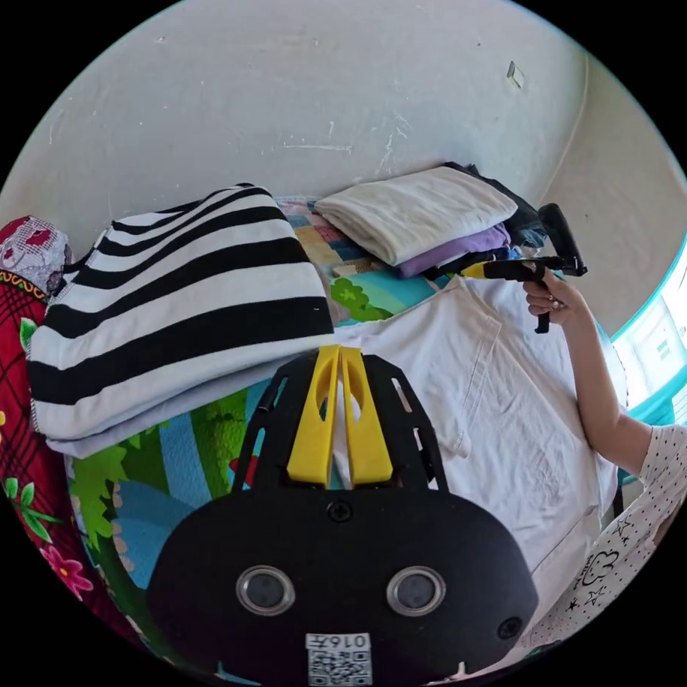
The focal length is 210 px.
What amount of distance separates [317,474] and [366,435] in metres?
0.022

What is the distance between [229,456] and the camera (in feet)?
0.560

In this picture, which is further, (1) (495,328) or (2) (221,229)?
(1) (495,328)

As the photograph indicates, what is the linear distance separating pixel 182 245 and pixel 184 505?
26.6cm

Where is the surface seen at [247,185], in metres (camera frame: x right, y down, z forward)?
(-0.175, -0.286, 0.299)

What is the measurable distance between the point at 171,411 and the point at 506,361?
44.7 cm

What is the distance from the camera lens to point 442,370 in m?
0.248

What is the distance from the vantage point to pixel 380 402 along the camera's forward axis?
85mm

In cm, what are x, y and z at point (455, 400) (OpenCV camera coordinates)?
(13.5, 6.9, 23.0)

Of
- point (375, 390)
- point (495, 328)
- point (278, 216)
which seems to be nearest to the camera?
point (375, 390)

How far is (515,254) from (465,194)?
24.5 cm

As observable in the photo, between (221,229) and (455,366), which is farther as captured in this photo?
(455,366)

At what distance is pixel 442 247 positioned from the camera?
33.4 cm

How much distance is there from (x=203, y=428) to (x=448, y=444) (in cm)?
25.9

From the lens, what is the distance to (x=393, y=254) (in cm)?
30.0

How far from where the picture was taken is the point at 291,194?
1.435 ft

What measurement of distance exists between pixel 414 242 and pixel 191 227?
320 millimetres

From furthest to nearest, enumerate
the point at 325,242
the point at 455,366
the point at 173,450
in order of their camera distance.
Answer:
1. the point at 325,242
2. the point at 455,366
3. the point at 173,450

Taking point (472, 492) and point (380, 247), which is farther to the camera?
point (380, 247)

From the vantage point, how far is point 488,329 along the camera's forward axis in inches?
11.90

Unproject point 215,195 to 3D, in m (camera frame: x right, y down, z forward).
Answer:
(-0.194, -0.225, 0.241)

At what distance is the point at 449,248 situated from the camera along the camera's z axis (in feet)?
1.119

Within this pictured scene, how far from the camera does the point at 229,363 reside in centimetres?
13.6
